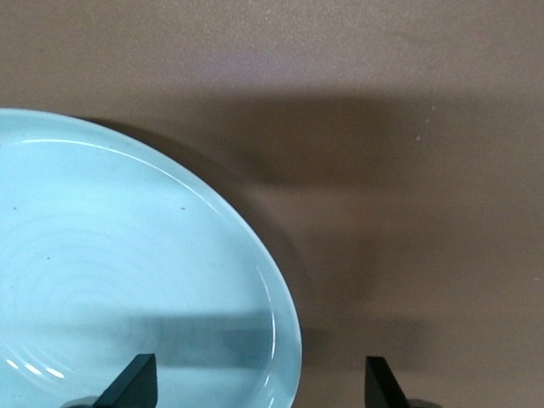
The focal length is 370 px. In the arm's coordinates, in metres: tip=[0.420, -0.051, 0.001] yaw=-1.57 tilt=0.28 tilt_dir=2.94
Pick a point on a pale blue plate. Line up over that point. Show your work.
Pale blue plate: pixel (115, 258)
Spot straight below the gripper: (266, 358)
Gap right in the picture ≈ -0.061 m
Gap up in the picture ≈ 0.049 m
Picture right, in the arm's axes = (cos(yaw), sin(yaw)) = (cos(-1.57), sin(-1.57)) = (0.001, -1.000)
Picture up, in the arm's axes = (-sin(yaw), cos(yaw)) = (1.000, 0.001)
Move = gap right × picture right + gap up × picture up = -0.061 × (0.001, -1.000) + 0.049 × (1.000, 0.001) = (0.049, 0.061) m
New position = tip + move = (0.420, -0.051) + (0.049, 0.061) = (0.469, 0.010) m
Distance to move = √(0.049² + 0.061²) = 0.078 m
Lined up before the move (within 0.02 m)? 0.078 ≥ 0.02, so no
